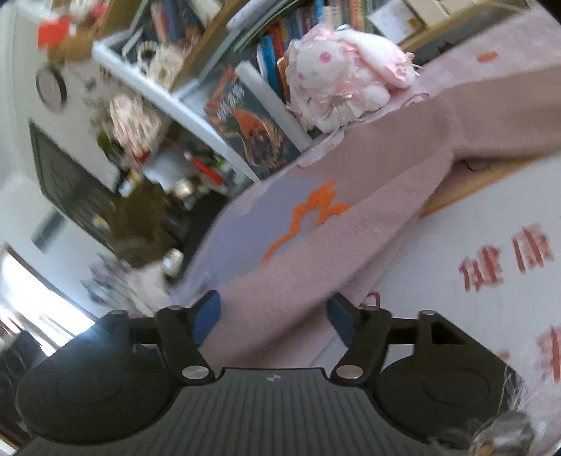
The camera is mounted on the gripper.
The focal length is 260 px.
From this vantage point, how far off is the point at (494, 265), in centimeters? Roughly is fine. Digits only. 11
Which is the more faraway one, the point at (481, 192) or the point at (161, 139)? point at (161, 139)
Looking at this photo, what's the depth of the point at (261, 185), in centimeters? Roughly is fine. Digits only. 60
